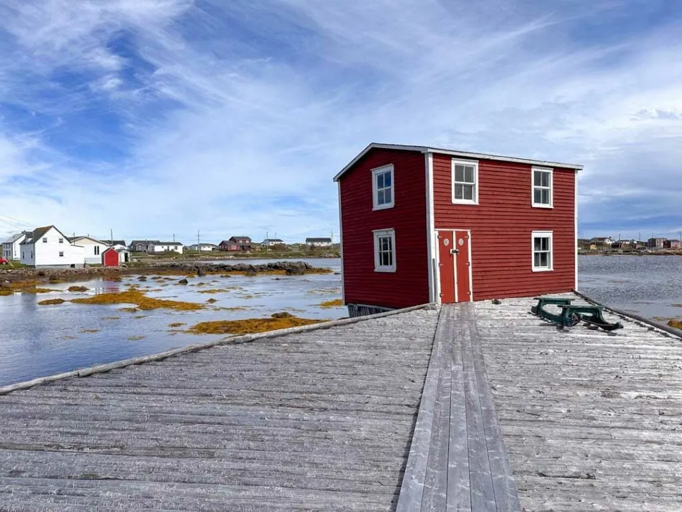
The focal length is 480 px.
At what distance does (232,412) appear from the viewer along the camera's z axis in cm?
571

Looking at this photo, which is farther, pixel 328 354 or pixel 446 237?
pixel 446 237

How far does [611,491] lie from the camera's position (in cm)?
385

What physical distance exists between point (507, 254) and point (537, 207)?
2364mm

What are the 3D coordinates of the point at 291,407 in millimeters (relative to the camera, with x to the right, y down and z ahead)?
(-601, 1837, 5840)

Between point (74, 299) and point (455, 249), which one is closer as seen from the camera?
point (455, 249)

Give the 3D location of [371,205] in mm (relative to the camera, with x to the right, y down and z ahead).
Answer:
(1139, -1890, 18109)

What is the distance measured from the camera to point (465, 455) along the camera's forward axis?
14.6 feet

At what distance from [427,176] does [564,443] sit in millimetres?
11465

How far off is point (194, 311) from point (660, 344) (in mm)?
27754

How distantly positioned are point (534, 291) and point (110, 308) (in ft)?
94.0

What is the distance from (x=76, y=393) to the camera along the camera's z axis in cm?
657

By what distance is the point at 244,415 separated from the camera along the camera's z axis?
220 inches

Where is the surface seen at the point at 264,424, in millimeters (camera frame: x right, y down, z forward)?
(-840, 1853, 5309)

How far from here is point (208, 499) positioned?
3.80 m

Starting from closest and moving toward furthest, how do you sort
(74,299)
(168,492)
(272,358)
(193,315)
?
(168,492) < (272,358) < (193,315) < (74,299)

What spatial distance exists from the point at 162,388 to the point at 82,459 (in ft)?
7.11

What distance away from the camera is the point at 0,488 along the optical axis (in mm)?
4043

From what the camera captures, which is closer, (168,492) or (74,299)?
(168,492)

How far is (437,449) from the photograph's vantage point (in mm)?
4594

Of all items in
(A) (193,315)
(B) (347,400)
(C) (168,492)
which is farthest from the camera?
(A) (193,315)

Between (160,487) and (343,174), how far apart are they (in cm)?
1645

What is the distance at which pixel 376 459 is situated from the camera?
14.5 ft
